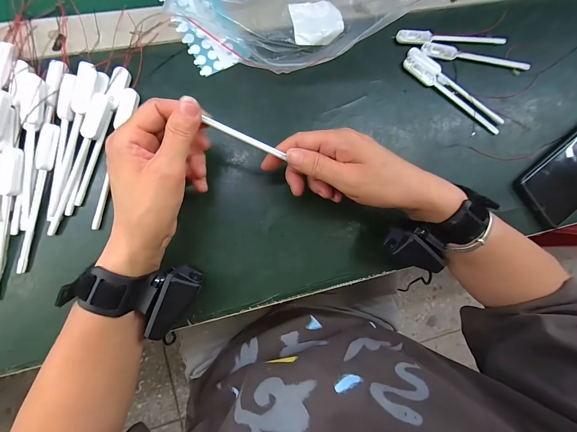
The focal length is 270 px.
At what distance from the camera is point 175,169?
203mm

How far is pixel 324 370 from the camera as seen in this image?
0.887 ft

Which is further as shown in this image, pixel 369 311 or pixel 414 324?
pixel 414 324

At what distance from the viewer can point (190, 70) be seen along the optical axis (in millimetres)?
289

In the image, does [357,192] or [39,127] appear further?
[39,127]

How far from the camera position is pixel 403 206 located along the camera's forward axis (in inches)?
8.84

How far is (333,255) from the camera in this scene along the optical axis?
0.30m

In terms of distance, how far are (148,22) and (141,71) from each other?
53mm

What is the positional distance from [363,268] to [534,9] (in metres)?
0.41

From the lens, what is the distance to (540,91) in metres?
0.34

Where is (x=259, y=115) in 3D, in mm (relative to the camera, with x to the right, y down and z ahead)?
(-33, -112, 297)

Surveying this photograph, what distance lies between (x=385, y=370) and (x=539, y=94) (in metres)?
0.39

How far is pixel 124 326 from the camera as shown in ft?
0.73

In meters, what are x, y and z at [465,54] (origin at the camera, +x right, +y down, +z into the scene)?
(0.217, -0.199, 0.326)

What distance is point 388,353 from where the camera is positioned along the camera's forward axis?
0.28 m

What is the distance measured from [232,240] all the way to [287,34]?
22.9 cm

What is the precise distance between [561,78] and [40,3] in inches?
24.01

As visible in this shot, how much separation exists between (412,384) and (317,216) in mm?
181

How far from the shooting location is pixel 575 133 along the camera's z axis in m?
0.34

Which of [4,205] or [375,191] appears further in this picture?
[4,205]

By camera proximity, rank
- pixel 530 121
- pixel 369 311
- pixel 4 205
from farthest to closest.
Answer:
pixel 369 311
pixel 530 121
pixel 4 205

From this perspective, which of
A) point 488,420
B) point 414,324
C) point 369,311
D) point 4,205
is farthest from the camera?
point 414,324

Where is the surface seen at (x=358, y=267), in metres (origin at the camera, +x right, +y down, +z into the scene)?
(0.080, 0.060, 0.305)
